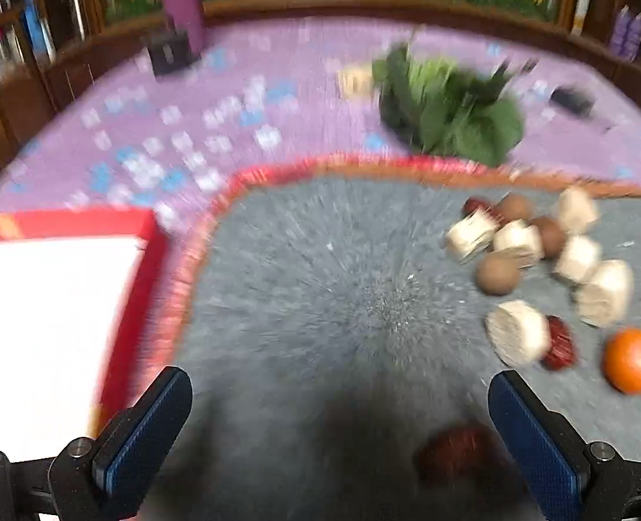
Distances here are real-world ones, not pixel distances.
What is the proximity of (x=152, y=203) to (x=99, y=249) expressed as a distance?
0.177ft

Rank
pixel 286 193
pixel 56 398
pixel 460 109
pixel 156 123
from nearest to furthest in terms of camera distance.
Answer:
pixel 56 398 → pixel 286 193 → pixel 460 109 → pixel 156 123

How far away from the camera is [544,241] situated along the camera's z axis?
169 mm

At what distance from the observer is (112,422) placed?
75mm

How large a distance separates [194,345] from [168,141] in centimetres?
21.5

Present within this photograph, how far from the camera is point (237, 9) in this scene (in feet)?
3.318

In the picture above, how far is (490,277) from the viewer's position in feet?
0.525

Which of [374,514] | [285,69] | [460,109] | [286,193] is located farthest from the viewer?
[285,69]

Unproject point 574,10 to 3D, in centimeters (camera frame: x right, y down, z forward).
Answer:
(96.9, -99.9, 89.3)

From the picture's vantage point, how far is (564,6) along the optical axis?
900mm

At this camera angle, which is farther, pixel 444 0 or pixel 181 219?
pixel 444 0

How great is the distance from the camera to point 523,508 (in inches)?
3.89

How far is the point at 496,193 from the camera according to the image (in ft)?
0.709

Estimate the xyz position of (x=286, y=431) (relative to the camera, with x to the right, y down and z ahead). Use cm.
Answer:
(-1.4, 6.5, 12.8)

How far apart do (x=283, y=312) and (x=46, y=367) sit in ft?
0.429

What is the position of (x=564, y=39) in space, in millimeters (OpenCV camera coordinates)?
(935, -886, 977)

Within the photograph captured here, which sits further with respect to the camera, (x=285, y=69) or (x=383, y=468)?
(x=285, y=69)

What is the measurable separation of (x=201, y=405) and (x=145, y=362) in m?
0.036

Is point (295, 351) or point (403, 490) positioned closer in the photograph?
point (403, 490)

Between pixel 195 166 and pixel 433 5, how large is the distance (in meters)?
1.192

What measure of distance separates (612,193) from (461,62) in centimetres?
31.8

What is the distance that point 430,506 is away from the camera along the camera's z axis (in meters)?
0.105

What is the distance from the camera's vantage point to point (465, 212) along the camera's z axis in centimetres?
19.7
